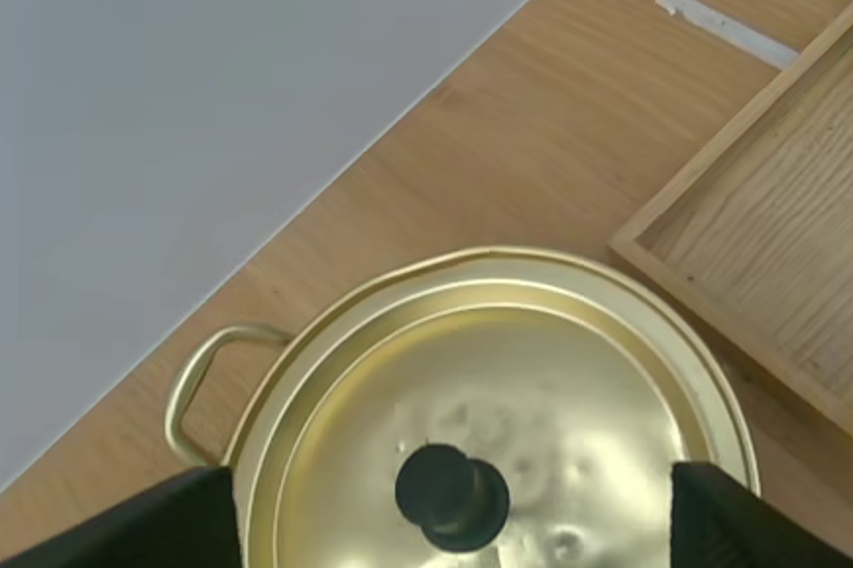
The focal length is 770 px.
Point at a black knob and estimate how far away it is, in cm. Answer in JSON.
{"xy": [451, 494], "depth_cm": 20.1}
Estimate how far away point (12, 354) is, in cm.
32.0
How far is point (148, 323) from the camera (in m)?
0.361
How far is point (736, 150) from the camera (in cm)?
31.7
